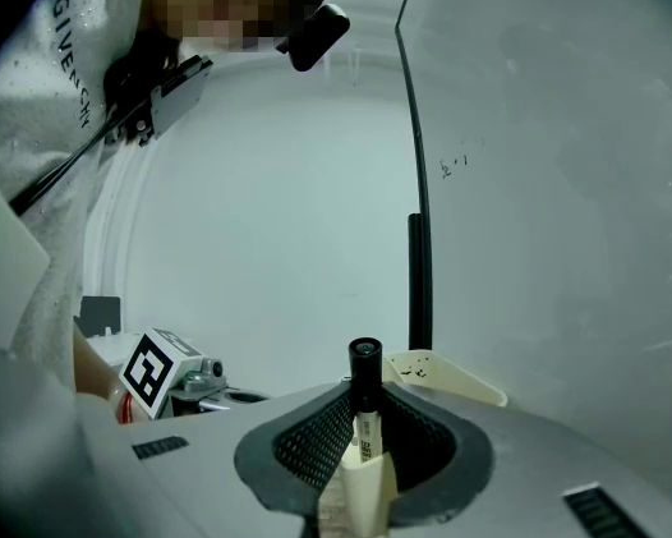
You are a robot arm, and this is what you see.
### How far into the scene is the whiteboard marker located at (363, 380), counting from the camera, in centimeters?
9

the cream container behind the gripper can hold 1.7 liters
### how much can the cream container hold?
1.7 liters

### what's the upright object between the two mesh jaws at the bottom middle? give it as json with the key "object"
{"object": "marker"}

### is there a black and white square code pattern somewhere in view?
yes, there is

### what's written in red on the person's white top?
the lettering on the white top is black, not red, and it looks like it says givenchy.

